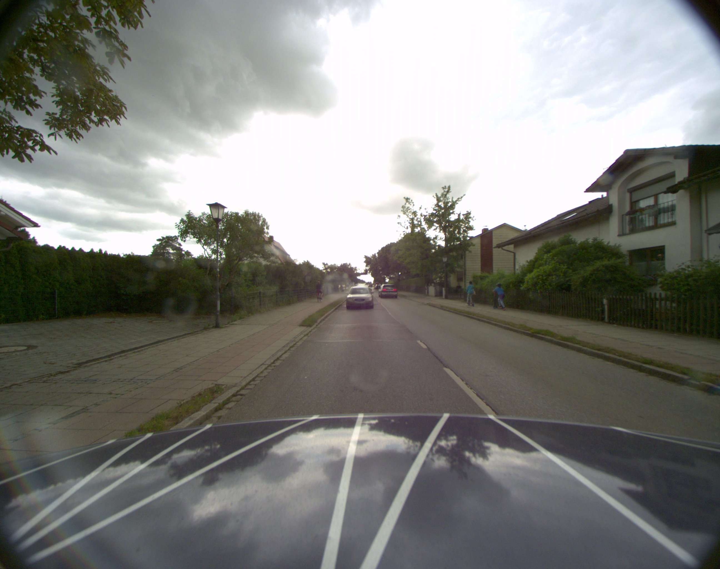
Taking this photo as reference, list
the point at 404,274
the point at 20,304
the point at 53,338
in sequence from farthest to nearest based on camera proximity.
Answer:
the point at 404,274 > the point at 20,304 > the point at 53,338

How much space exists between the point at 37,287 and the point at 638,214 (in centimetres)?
2359

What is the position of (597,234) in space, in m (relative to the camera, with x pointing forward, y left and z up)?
(13.35, -12.45, 2.79)

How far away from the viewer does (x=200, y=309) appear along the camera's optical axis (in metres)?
12.2

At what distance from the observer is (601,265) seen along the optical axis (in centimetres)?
912

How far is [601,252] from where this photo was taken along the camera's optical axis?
437 inches

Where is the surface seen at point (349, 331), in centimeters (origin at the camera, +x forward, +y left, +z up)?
(898, 41, -157)

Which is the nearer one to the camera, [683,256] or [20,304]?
[20,304]

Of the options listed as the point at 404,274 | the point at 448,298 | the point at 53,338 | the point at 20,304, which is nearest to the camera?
the point at 53,338

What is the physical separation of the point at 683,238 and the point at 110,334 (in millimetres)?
19802

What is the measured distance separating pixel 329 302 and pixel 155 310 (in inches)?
457

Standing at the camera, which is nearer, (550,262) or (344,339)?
(344,339)

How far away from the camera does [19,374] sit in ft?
14.5

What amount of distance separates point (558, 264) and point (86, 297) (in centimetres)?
2048

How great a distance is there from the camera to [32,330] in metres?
7.60

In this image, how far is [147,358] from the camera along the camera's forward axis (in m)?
5.59

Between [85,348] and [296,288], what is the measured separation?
586 inches

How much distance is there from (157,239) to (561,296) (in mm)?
54468

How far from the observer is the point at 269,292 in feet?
51.6

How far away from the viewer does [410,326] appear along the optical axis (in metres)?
9.93

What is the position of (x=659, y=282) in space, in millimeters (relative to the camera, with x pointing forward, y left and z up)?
(6880, -8115, 134)

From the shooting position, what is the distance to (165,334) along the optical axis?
25.9ft

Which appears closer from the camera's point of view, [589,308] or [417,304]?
[589,308]
